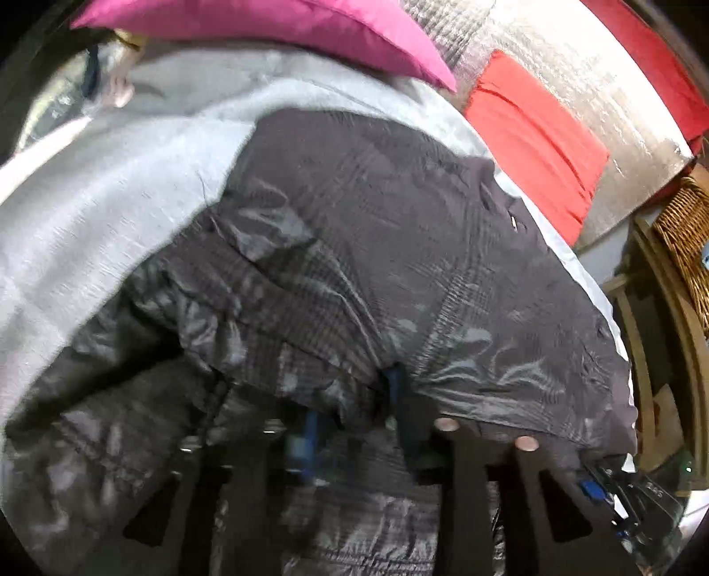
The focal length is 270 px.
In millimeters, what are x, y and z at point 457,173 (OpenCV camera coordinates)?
(101, -129, 231)

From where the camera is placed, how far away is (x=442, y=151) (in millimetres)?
231

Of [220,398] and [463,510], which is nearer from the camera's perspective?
[463,510]

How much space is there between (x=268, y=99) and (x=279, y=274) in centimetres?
19.9

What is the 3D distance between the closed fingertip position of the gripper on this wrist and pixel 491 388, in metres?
0.08

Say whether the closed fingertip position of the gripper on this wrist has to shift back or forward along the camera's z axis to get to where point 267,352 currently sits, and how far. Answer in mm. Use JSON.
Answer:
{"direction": "back", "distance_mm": 29}

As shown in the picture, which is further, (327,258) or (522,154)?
(522,154)

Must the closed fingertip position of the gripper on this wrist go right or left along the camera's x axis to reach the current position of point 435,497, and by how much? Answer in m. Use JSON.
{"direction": "right", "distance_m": 0.039}

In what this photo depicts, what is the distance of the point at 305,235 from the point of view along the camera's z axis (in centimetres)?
12.3

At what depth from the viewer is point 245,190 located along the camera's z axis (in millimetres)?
128

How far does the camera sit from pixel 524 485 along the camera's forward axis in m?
0.05

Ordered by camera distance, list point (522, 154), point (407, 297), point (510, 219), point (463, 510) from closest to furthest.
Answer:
point (463, 510)
point (407, 297)
point (510, 219)
point (522, 154)

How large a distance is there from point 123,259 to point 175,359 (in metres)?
0.07

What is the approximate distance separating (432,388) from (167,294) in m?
0.13

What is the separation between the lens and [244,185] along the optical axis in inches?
5.11

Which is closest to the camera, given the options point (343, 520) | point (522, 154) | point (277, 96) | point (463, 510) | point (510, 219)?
point (463, 510)

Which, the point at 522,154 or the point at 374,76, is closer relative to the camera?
the point at 374,76

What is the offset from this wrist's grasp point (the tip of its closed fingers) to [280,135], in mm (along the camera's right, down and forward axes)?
(-51, -154, 28)

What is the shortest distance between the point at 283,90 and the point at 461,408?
0.29m

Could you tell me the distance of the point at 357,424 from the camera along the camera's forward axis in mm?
108

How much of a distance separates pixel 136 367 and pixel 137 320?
0.065 ft

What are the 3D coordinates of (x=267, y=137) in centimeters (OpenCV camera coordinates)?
(-6.0, -11.6, 15.6)

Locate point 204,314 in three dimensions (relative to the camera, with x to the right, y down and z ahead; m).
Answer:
(-0.059, 0.004, 0.096)

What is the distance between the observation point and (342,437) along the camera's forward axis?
10.5cm

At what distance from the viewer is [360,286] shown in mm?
122

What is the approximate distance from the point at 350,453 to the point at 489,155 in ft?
1.33

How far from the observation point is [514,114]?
1.271 feet
